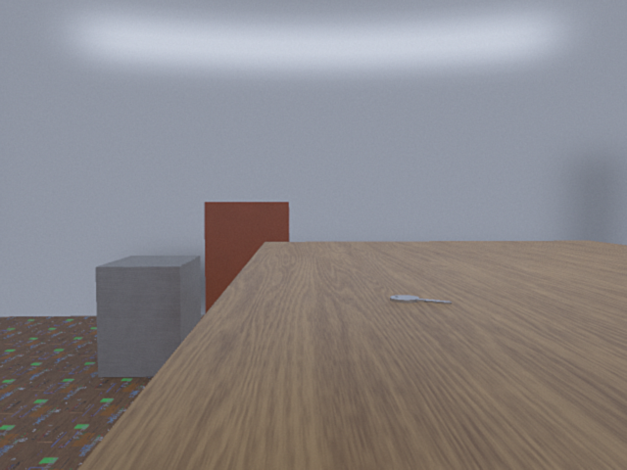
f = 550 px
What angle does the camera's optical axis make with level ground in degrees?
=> 3°
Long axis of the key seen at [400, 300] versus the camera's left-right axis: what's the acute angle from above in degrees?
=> 14°
